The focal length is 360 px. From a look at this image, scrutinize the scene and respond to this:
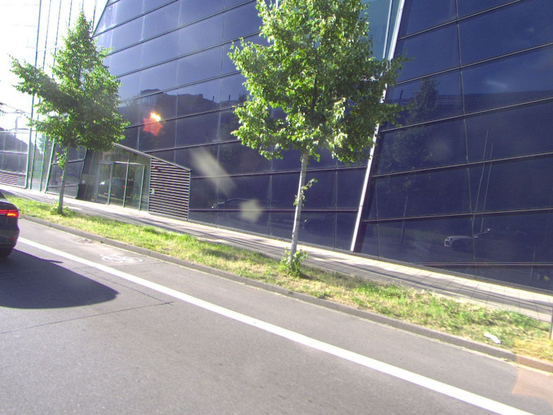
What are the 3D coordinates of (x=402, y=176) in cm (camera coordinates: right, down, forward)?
(388, -90, 1094)

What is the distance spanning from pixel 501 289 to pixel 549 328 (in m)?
2.93

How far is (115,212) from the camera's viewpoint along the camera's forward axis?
54.1ft

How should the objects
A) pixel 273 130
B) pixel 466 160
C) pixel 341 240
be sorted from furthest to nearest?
pixel 341 240, pixel 466 160, pixel 273 130

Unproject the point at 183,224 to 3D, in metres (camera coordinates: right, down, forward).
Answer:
(-3.76, 0.66, 14.91)

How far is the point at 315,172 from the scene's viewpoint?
1267cm

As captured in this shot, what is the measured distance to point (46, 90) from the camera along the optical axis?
11.7 m

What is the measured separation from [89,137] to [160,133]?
13.6ft

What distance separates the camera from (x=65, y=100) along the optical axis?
40.1 feet

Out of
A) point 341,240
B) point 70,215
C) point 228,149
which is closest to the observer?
point 341,240

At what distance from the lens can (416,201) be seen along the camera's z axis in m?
10.7

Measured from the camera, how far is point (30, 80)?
12.0m

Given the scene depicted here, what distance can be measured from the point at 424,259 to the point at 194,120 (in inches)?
438

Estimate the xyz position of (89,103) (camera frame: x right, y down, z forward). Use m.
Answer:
(-6.10, -3.26, 12.24)

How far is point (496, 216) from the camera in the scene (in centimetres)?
949

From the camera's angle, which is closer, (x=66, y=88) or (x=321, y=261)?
(x=321, y=261)

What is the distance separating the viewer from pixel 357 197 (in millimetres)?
11742

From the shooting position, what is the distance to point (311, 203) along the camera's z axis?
41.6ft

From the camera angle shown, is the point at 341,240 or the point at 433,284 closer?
the point at 433,284

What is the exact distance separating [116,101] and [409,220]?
1097 centimetres

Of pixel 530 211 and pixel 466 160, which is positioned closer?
pixel 530 211

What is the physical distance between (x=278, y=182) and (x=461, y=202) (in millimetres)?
6250

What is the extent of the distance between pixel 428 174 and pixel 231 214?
25.1 feet
